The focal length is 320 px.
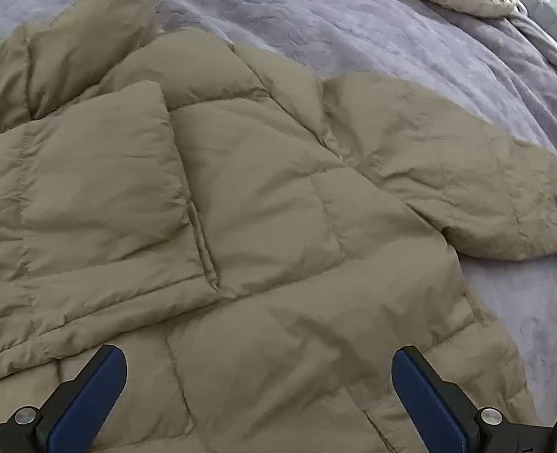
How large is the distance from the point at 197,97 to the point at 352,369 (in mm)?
180

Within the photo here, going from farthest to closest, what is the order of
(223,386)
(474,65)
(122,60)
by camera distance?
(474,65) → (122,60) → (223,386)

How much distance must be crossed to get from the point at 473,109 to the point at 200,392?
0.375 m

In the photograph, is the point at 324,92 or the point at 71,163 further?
the point at 324,92

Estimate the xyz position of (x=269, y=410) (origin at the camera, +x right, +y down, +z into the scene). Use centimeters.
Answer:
(-0.3, 8.4, 13.0)

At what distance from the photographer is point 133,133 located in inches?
6.55

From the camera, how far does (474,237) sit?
7.98 inches

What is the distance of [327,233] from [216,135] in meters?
0.084

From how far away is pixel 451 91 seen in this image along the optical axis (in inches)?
11.74

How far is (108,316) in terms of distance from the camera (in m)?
0.131

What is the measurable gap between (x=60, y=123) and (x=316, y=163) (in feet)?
0.537

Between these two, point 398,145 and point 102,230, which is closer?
point 102,230

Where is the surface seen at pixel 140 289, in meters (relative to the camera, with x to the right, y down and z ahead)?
(-0.065, 0.029, 0.140)

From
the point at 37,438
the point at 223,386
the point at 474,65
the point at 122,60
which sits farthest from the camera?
the point at 474,65

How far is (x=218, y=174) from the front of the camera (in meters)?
0.171

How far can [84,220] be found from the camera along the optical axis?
145 millimetres

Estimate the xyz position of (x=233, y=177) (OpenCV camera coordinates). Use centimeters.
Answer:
(-2.4, -2.7, 17.3)

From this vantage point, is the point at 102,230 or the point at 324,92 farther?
the point at 324,92

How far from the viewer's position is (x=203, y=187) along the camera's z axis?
0.551ft

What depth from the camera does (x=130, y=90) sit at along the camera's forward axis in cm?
17.6

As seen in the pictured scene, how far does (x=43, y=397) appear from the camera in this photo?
10.7 cm

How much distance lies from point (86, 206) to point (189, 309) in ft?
0.256

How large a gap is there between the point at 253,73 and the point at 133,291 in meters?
0.167
